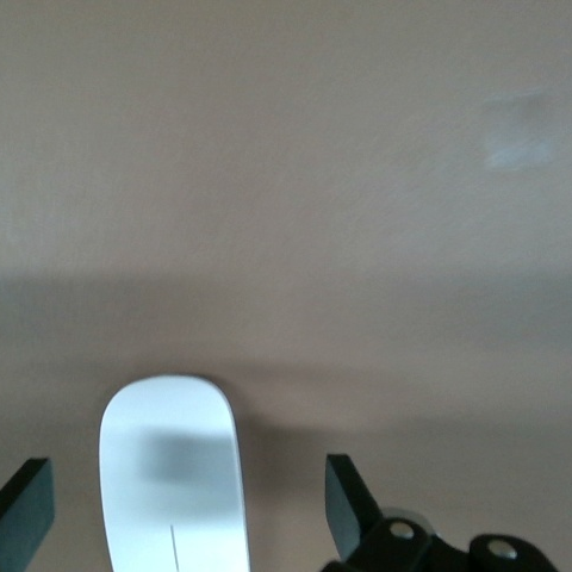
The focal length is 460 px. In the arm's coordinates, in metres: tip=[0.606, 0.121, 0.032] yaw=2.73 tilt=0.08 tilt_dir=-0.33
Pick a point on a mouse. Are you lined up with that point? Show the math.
Mouse: at (167, 449)
Going straight down, the gripper lands at: (201, 433)
Gap right in the picture ≈ -0.014 m
Gap up in the picture ≈ -0.007 m
Picture right, in the arm's axes = (cos(yaw), sin(yaw)) = (cos(2.73), sin(2.73)) = (-0.916, 0.400)
Picture up, in the arm's axes = (-sin(yaw), cos(yaw)) = (-0.400, -0.916)
Move = gap right × picture right + gap up × picture up = -0.014 × (-0.916, 0.400) + (-0.007) × (-0.400, -0.916) = (0.016, 0.001) m
Target = tip + move = (0.606, 0.121) + (0.016, 0.001) = (0.622, 0.122) m
Length of the move = √(0.016² + 0.001²) = 0.016 m
Lined up (within 0.02 m)? 0.016 < 0.02, so yes
